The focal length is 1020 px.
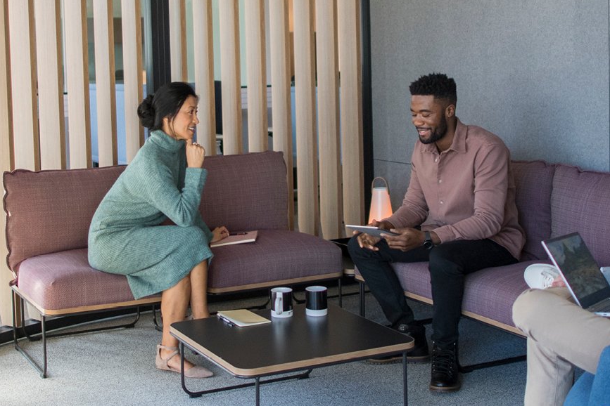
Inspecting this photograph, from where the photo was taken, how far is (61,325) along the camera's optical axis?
18.5ft

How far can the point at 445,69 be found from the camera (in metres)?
5.98

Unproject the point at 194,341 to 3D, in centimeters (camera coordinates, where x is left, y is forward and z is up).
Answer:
(44, 407, -54)

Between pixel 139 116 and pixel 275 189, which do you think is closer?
pixel 139 116

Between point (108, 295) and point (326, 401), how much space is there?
3.63 ft

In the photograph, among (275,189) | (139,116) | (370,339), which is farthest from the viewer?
(275,189)

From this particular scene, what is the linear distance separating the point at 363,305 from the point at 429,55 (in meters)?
1.66

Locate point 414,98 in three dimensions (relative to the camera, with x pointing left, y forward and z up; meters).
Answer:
(-0.54, 5.09, 0.52)

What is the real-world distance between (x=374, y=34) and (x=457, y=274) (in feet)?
7.79

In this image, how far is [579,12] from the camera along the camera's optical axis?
16.6 ft

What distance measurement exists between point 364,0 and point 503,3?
3.99 feet

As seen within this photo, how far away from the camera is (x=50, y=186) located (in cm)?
514

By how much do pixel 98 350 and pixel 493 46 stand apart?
8.74 ft

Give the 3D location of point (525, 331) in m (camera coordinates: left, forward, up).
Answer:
(-0.72, 3.42, -0.41)

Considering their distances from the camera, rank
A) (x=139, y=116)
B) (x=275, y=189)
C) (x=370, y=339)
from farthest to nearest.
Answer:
(x=275, y=189)
(x=139, y=116)
(x=370, y=339)

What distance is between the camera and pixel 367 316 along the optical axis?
18.8 feet

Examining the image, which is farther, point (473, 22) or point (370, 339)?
point (473, 22)

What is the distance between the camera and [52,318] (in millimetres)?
5551

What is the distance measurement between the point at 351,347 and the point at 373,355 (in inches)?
3.6

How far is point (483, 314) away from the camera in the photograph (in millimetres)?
4543

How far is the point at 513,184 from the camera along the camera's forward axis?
5111 millimetres

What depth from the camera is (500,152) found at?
486 cm

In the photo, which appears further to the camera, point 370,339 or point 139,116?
point 139,116
